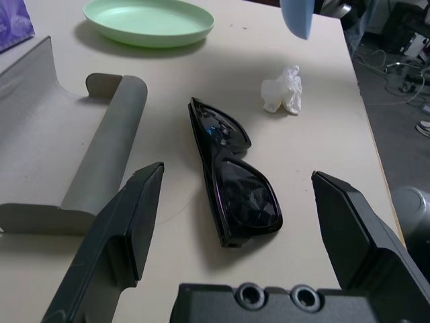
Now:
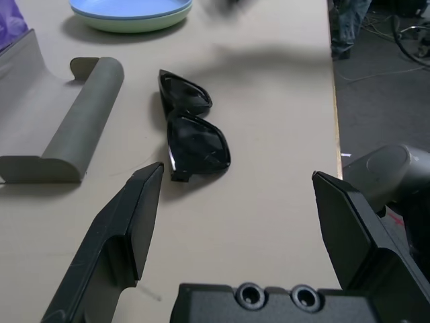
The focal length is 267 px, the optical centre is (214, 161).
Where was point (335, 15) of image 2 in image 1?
hidden
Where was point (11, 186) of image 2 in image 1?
[11, 237]
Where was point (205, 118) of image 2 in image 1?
[243, 158]
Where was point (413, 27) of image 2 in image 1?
[398, 63]
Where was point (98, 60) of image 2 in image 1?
[121, 78]
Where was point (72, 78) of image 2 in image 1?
[86, 94]
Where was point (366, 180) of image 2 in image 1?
hidden
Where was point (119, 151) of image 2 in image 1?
hidden
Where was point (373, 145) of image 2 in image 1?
hidden
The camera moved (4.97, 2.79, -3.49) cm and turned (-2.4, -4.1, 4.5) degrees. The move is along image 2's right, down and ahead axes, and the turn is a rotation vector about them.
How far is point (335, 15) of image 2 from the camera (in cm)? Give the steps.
Match in image 1: hidden, so can't triangulate
Estimated depth ≈ 177.8 cm
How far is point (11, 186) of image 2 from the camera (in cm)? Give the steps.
Match in image 1: (11, 237)
Lens distortion: small
Corrected for the turn = (11, 237) rotated by (2.4, 4.1, -4.5) degrees = (47, 236)
Parallax in y = 236 - 186 = 50 px
Pixels from centre = 236 - 161 = 75 px
Depth = (focal length * move down - pixels from centre * move ahead) / parallax = (267 * 2.79 - 75 * (-3.49)) / 50 = (744.93 - (-261.75)) / 50 = 1006.68 / 50 = 20.1 cm
